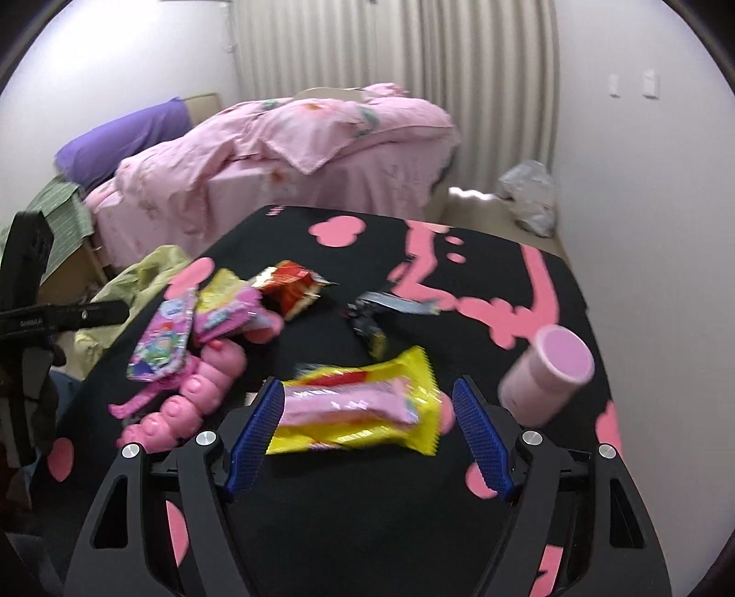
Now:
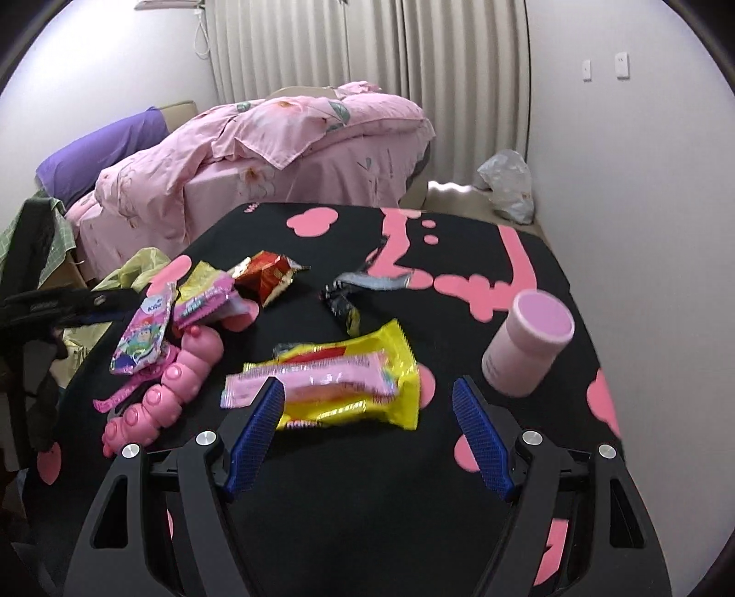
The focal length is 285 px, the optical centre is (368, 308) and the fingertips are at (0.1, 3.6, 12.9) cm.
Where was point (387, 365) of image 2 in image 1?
[409, 392]
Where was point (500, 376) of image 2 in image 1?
[517, 407]
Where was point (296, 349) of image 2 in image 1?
[319, 371]
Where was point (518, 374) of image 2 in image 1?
[535, 408]
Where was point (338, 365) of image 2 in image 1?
[361, 390]
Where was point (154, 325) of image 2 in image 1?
[174, 333]
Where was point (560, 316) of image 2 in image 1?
[580, 355]
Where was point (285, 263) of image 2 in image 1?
[310, 277]
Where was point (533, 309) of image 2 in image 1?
[556, 348]
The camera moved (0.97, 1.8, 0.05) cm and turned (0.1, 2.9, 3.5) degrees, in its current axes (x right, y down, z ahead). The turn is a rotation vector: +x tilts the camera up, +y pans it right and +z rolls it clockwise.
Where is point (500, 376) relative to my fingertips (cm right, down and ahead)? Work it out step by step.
Match in image 1: (517, 407)
Lens distortion: too large to triangulate
Depth ≈ 18.9 cm
Right of the camera ≈ 9.7 cm
Down from the camera ≈ 5.0 cm
From the fingertips = (right, down, depth) - fingertips = (9.7, 5.0, 18.9) - (0.1, 3.6, 12.9) = (9.6, 1.4, 6.0) cm
Would the fingertips close on that exact spot? no
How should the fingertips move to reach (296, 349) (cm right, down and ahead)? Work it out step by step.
Match in image 1: (319, 371)
Lens distortion: small
Without the rotation = (319, 371) rotated by (-0.1, -2.9, -3.5) degrees = (308, 375)
Parallax in y = 375 - 349 = 26 px
Pixels from centre = 375 - 308 = 67 px
Depth = (focal length × move down - pixels from centre × move ahead) / parallax = (285 × 1.8 - 67 × 0.05) / 26 = (513 - 3.35) / 26 = 509.65 / 26 = 19.6 cm
Right of the camera ≈ -5.1 cm
Down from the camera ≈ 2.9 cm
From the fingertips = (right, down, depth) - fingertips = (-5.1, 2.9, 19.6) - (0.1, 3.6, 12.9) = (-5.2, -0.7, 6.7) cm
Would the fingertips close on that exact spot? no
